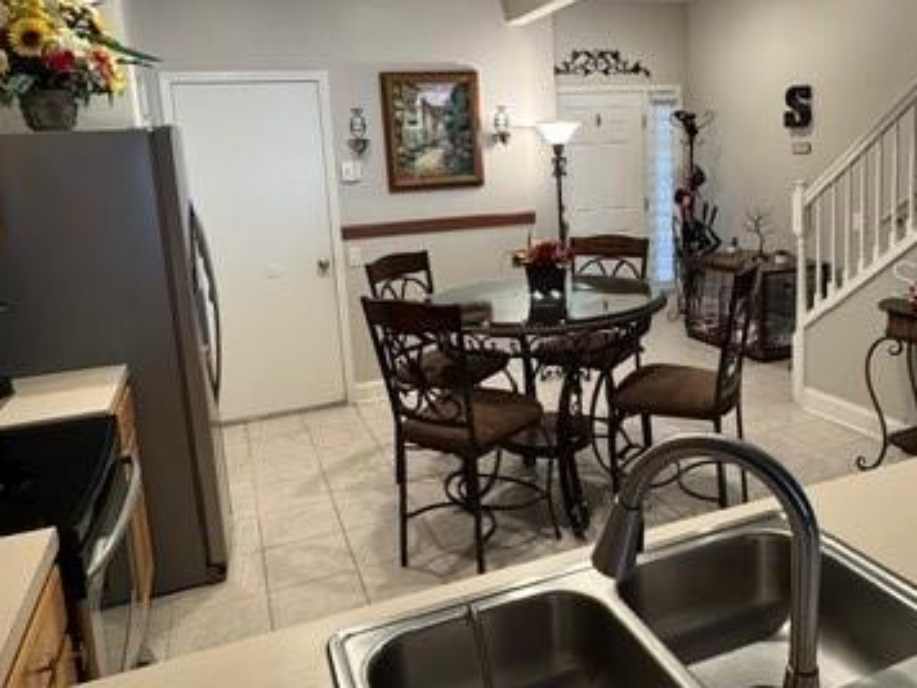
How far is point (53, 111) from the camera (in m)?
2.75
